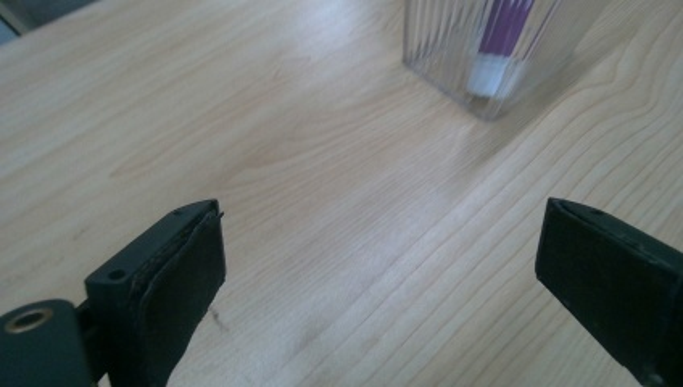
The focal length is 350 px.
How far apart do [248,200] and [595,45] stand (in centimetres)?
26.5

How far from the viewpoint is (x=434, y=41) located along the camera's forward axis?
0.211m

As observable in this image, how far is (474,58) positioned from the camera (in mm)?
196

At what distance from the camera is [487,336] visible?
0.546ft

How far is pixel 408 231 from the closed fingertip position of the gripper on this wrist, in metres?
0.086

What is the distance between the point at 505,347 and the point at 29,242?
26.5 centimetres

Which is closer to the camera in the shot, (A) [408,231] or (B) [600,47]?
(A) [408,231]

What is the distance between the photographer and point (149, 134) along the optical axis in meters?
0.233

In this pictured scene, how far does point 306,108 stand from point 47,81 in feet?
0.660

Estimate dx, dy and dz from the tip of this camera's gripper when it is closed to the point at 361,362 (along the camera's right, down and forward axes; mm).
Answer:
(0, 73, 52)

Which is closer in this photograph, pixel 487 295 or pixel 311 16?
pixel 487 295

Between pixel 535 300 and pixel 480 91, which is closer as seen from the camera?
pixel 535 300

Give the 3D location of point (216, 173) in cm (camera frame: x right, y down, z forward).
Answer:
(-7.7, -1.2, 21.6)

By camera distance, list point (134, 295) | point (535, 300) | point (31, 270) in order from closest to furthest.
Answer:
point (134, 295), point (535, 300), point (31, 270)

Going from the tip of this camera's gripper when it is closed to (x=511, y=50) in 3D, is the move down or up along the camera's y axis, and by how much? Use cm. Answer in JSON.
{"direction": "up", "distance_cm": 7.9}

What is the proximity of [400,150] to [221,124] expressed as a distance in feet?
0.392

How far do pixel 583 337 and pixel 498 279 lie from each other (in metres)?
0.044

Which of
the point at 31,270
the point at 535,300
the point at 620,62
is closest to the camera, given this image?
the point at 535,300

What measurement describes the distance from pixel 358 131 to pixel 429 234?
8.0 cm

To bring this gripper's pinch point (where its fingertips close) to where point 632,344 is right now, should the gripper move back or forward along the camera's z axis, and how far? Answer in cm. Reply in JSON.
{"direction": "back", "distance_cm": 4.5}

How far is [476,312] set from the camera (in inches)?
6.76

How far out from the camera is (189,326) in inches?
2.94

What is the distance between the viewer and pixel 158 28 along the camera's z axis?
282 millimetres

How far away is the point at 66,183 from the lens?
0.219 m

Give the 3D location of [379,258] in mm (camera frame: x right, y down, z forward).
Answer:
(21, 35, 187)

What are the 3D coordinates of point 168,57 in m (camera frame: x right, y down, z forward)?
(-0.132, -0.104, 0.266)

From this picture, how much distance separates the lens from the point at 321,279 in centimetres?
18.3
